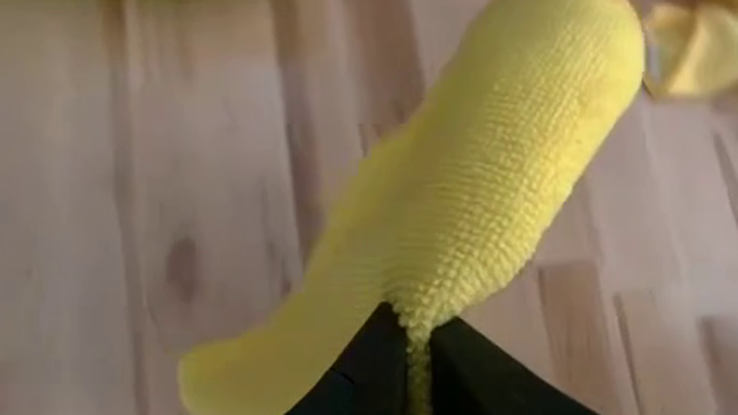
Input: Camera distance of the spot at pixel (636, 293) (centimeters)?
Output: Roughly 31 centimeters from the viewpoint.
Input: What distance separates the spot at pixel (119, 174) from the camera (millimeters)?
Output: I'd estimate 298 millimeters.
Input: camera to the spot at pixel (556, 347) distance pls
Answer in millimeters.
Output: Depth: 295 millimeters.
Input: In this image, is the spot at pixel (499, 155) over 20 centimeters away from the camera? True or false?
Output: false
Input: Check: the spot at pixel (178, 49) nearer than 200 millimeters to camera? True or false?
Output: false
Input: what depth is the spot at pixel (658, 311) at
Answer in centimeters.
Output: Maybe 31 centimeters.
